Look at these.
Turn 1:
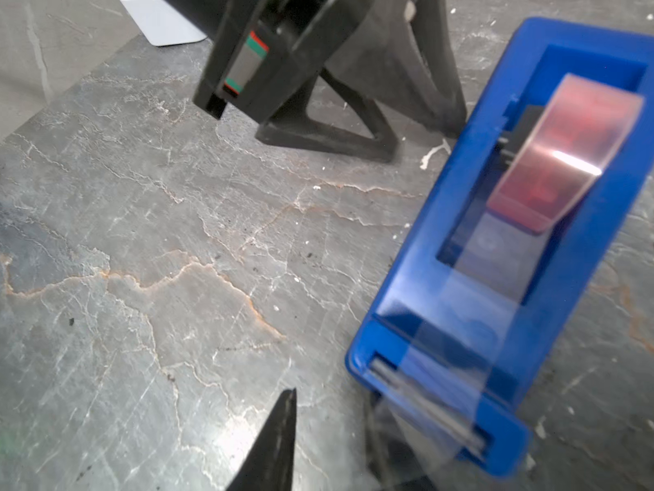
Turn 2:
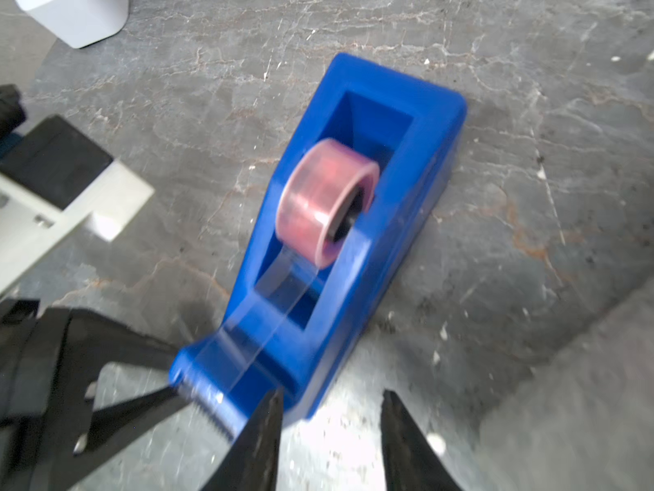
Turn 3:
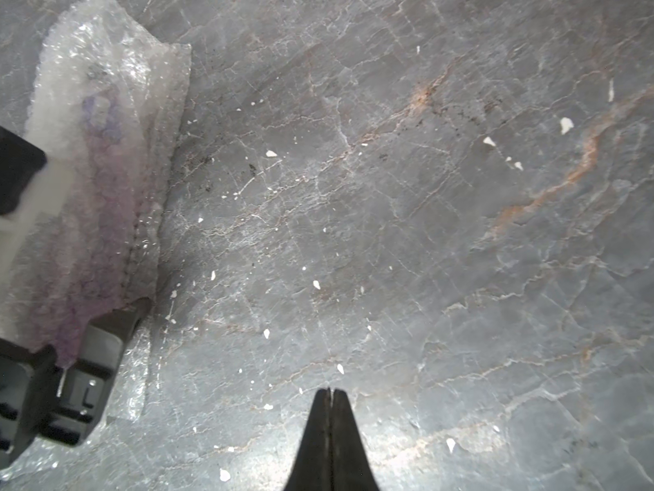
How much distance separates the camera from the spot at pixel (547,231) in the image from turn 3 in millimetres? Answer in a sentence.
I'd estimate 172 mm.
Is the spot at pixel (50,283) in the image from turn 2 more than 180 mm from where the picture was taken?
Yep
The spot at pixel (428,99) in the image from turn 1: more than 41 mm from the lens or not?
Yep
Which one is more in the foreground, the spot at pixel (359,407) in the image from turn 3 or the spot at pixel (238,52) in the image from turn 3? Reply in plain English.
The spot at pixel (359,407) in the image from turn 3, it seems.
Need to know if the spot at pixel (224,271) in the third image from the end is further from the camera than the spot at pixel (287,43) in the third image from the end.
Yep
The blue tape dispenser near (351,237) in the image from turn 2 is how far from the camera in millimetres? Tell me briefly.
Depth: 98 mm.
